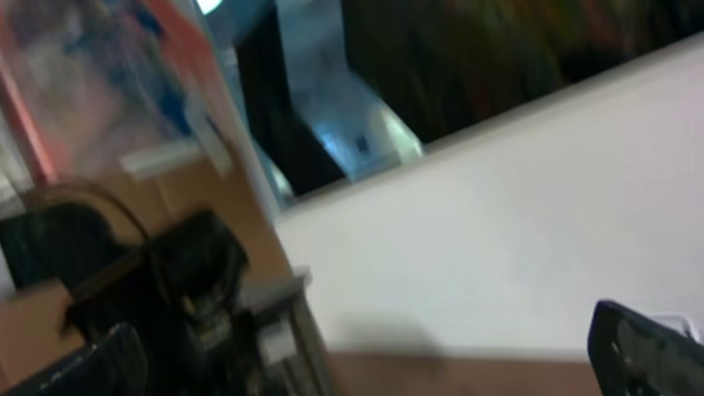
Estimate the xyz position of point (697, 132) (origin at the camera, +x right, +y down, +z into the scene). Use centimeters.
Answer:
(37.7, -7.1, 48.0)

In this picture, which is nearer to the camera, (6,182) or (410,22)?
(410,22)

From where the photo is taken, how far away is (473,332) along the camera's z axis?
2.614ft

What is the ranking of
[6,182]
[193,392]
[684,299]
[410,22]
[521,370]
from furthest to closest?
[6,182]
[410,22]
[521,370]
[684,299]
[193,392]

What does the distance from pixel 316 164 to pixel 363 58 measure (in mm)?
275

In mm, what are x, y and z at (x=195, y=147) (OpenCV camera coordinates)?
(-363, -117, 1036)

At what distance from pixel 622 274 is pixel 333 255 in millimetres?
585

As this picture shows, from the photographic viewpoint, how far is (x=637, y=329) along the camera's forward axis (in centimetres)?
8.0

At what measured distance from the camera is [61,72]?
0.87m

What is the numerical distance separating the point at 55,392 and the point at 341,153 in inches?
34.82

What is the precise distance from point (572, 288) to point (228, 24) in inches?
36.74

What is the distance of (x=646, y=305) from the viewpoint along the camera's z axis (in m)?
0.58

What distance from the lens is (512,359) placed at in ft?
2.42

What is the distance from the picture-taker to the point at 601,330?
90 millimetres

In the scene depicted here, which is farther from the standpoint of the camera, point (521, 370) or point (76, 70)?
point (76, 70)

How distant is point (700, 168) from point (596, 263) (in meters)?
0.18

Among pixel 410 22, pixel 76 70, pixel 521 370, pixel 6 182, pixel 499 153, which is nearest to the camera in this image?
pixel 499 153

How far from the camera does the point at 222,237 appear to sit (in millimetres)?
358

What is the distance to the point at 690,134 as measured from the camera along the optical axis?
1.589ft

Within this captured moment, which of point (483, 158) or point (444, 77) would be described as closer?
point (483, 158)

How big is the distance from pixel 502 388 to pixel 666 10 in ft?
1.81

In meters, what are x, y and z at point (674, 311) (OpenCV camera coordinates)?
(0.403, 0.142, 0.555)

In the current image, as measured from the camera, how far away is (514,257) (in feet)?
2.26
